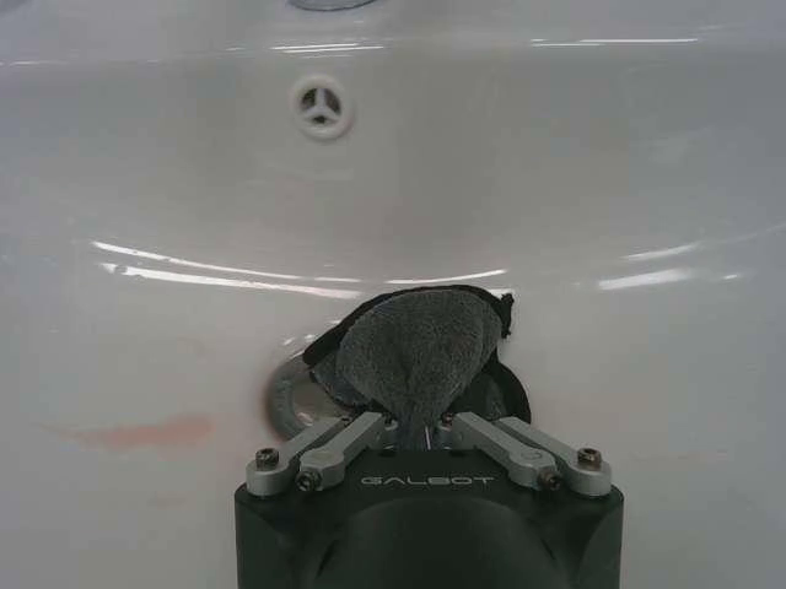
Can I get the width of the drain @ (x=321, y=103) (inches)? ~1.1 in
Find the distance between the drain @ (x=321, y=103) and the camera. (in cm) ~22.2 cm
